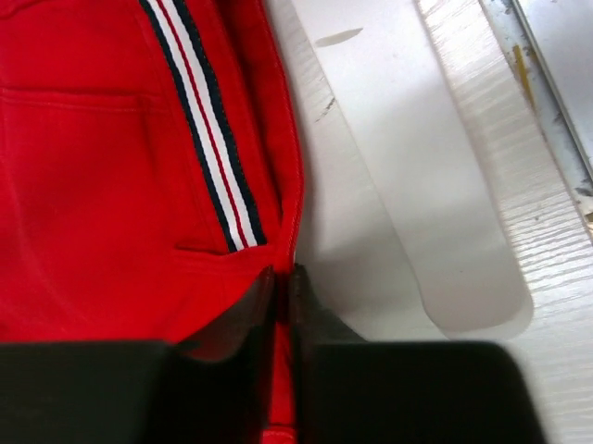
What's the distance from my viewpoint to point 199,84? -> roughly 13.3 cm
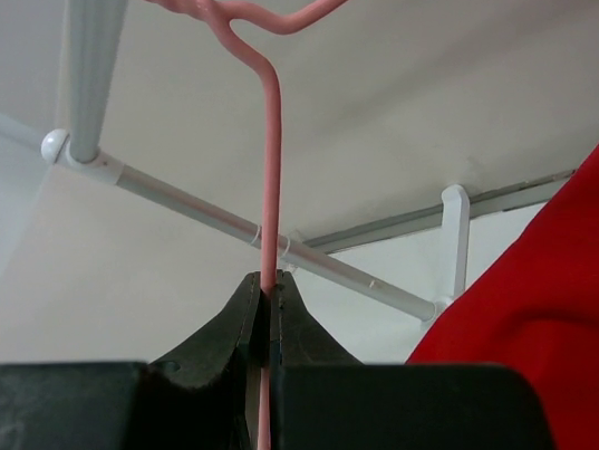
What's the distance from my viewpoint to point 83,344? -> roughly 86.3 cm
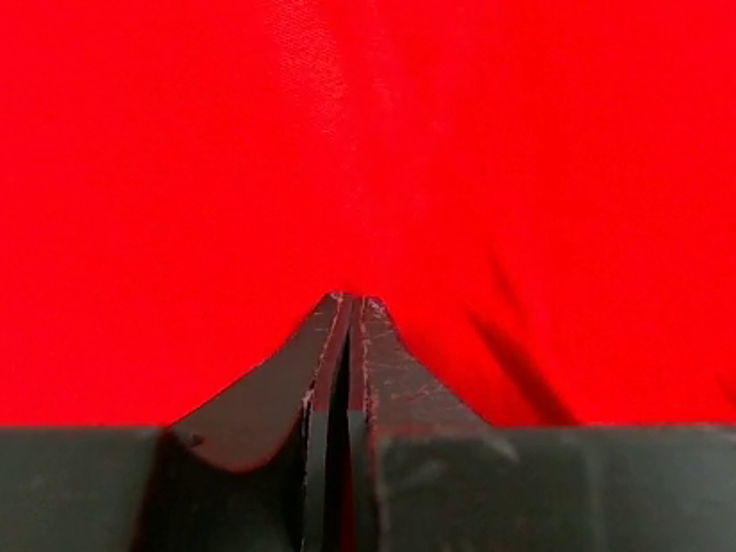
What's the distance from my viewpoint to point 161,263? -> roughly 15.0 cm
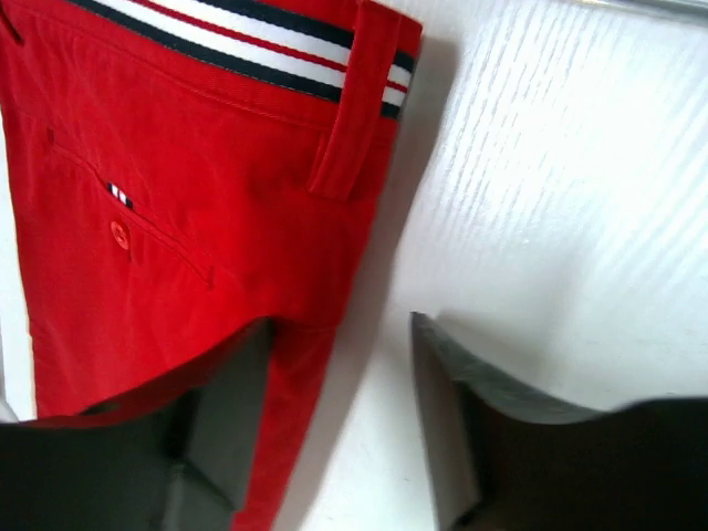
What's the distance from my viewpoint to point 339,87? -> roughly 11.7 cm
